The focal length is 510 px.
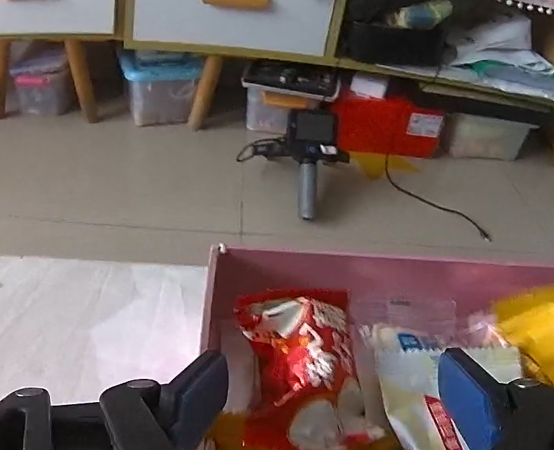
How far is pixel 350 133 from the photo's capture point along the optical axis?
1009 mm

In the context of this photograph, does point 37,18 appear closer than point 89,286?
No

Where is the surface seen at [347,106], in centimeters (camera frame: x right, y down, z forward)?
(13.5, -23.3, 97.8)

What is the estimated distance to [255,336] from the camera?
177 millimetres

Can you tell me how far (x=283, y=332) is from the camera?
0.174 metres

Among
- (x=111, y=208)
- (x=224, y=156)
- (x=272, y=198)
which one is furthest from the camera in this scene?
(x=224, y=156)

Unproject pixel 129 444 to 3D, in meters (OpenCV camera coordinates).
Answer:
(-0.025, 0.036, 0.077)

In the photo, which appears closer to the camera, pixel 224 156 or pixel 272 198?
pixel 272 198

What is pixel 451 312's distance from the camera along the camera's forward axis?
24.0 cm

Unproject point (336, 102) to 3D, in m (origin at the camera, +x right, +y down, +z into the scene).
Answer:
(0.116, -0.243, 0.991)

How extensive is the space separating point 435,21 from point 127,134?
2.076 feet

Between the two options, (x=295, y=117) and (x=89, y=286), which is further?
(x=295, y=117)

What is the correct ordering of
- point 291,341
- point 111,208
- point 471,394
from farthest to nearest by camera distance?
point 111,208
point 291,341
point 471,394

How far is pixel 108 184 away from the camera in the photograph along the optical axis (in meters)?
0.863

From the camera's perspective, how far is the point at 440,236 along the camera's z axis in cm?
86.8

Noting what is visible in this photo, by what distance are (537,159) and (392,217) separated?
54.1 centimetres

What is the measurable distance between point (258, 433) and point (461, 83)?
0.937 metres

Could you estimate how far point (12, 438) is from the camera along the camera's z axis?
82 mm

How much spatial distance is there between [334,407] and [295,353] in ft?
0.075

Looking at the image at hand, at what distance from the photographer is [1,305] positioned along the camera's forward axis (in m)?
0.228

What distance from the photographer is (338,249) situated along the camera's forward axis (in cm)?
81.2

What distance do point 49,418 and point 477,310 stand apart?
21.3 centimetres

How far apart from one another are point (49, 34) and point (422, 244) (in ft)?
2.573
